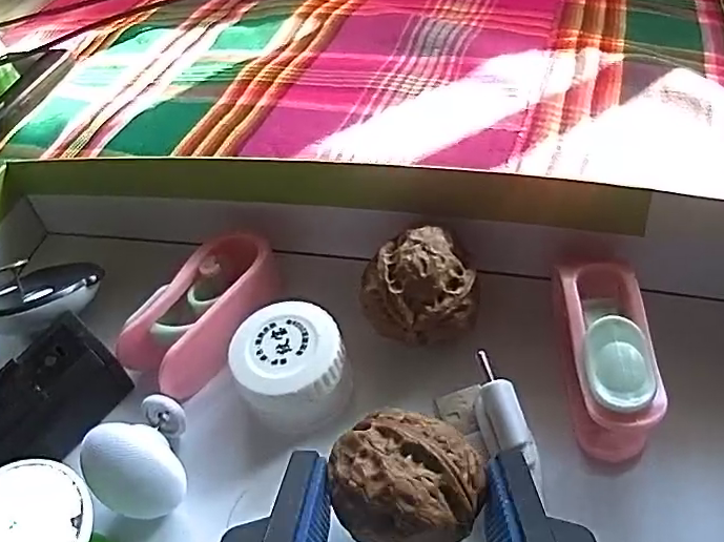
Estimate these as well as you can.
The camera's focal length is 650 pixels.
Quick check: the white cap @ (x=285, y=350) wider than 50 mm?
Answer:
no
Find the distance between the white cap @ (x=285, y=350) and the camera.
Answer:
14.5 cm
